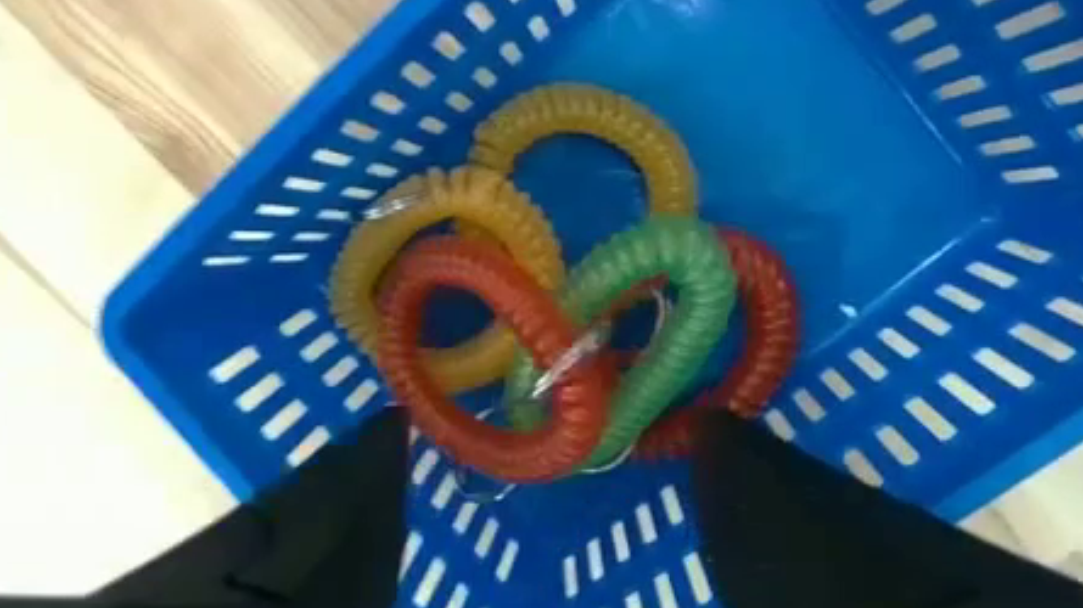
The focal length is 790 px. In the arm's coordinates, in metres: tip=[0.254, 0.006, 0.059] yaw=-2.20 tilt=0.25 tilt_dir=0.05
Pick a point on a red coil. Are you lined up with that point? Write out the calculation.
Red coil: at (461, 263)
Where the gripper would land: (564, 378)
Error right in the picture ≈ -0.021 m
Error up in the picture ≈ 0.019 m
Picture right, in the arm's axes = (cos(yaw), sin(yaw)) = (cos(-2.20), sin(-2.20)) = (-0.589, -0.808)
Picture up, in the arm's axes = (-sin(yaw), cos(yaw)) = (0.808, -0.589)
Move = error right · picture right + error up · picture up = -0.021 · (-0.589, -0.808) + 0.019 · (0.808, -0.589) = (0.028, 0.006) m
New position = tip + move = (0.254, 0.006) + (0.028, 0.006) = (0.282, 0.012) m
Distance to move = √(0.028² + 0.006²) = 0.029 m
Lined up (within 0.02 m)? 0.029 ≥ 0.02, so no
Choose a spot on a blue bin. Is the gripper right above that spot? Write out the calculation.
Blue bin: at (921, 54)
Where the gripper would land: (564, 378)
Error right in the picture ≈ 0.064 m
Error up in the picture ≈ 0.059 m
Picture right, in the arm's axes = (cos(yaw), sin(yaw)) = (cos(-2.20), sin(-2.20)) = (-0.589, -0.808)
Picture up, in the arm's axes = (-sin(yaw), cos(yaw)) = (0.808, -0.589)
Move = error right · picture right + error up · picture up = 0.064 · (-0.589, -0.808) + 0.059 · (0.808, -0.589) = (0.010, -0.086) m
New position = tip + move = (0.254, 0.006) + (0.010, -0.086) = (0.264, -0.080) m
Distance to move = √(0.010² + (-0.086)²) = 0.087 m
Lined up (within 0.02 m)? 0.087 ≥ 0.02, so no
